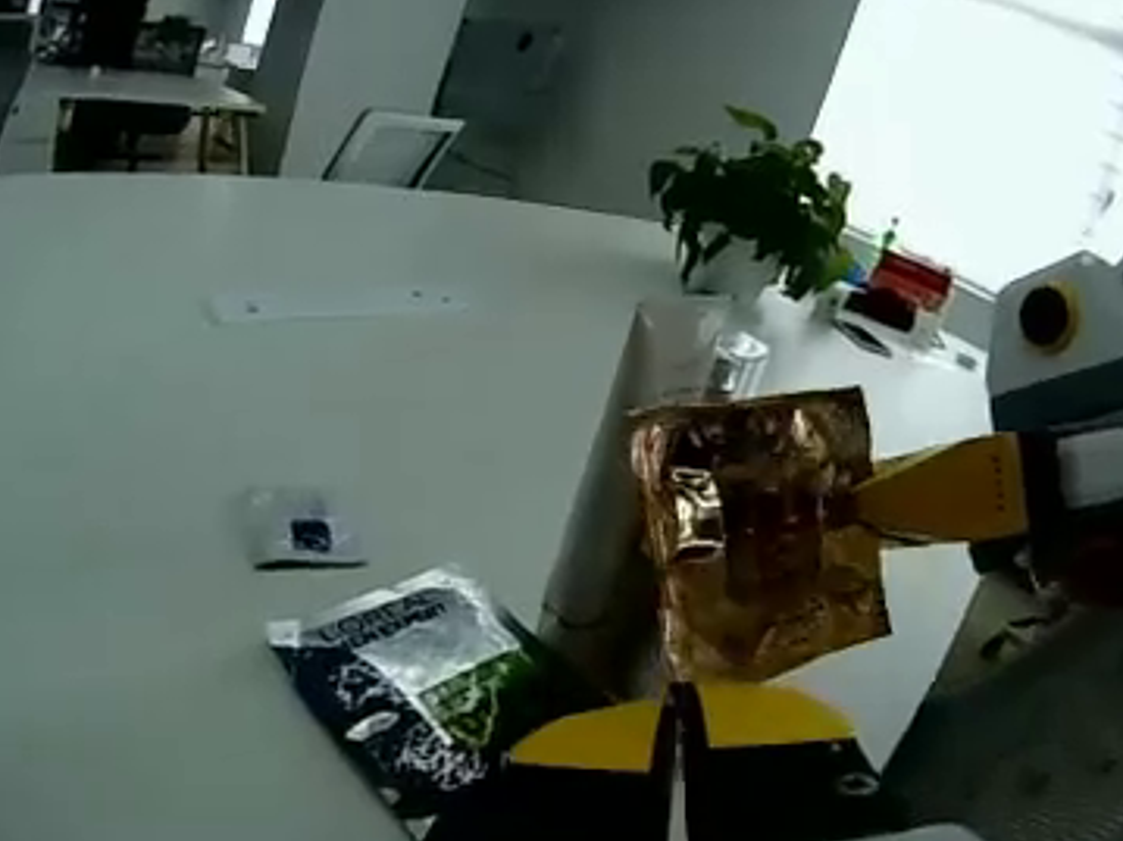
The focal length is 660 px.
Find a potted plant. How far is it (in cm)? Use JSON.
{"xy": [755, 217], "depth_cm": 107.4}
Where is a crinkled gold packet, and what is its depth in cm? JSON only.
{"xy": [771, 570], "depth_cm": 14.1}
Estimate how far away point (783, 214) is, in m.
1.068
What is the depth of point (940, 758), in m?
0.277
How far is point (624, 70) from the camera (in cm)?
296.4
